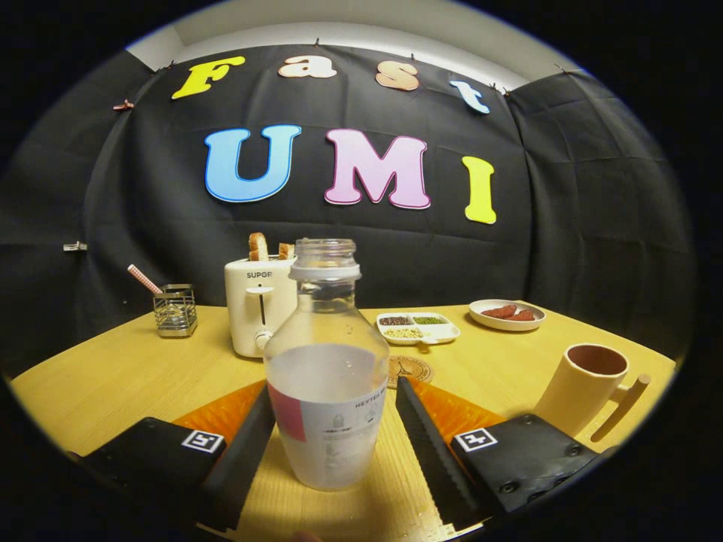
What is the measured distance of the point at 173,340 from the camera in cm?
33.1

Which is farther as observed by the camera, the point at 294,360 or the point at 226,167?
the point at 226,167

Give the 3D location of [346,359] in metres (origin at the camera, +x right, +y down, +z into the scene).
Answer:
(-0.006, 0.043, 0.099)

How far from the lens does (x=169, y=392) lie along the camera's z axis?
0.19 metres

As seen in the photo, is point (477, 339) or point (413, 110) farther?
point (413, 110)

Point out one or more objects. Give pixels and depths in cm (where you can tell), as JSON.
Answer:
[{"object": "round brownish coaster", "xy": [412, 369], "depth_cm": 29.5}, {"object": "bottle", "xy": [327, 361], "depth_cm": 9.7}, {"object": "table", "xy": [111, 376]}]

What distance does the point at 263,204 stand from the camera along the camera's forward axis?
2.000 ft

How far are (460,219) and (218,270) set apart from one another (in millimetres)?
777

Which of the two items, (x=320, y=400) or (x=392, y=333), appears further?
(x=392, y=333)

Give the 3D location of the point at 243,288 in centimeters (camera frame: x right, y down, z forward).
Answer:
(-15.2, 2.5, 29.3)

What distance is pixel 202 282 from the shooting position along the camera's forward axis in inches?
22.84

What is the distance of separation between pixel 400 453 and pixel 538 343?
36.9 centimetres

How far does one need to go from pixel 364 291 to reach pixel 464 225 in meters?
0.43

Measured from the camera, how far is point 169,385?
205 mm

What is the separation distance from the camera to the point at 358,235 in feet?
2.24

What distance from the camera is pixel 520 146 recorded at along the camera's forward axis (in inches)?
34.63

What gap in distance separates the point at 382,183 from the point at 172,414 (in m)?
0.76

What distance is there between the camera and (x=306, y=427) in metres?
0.10
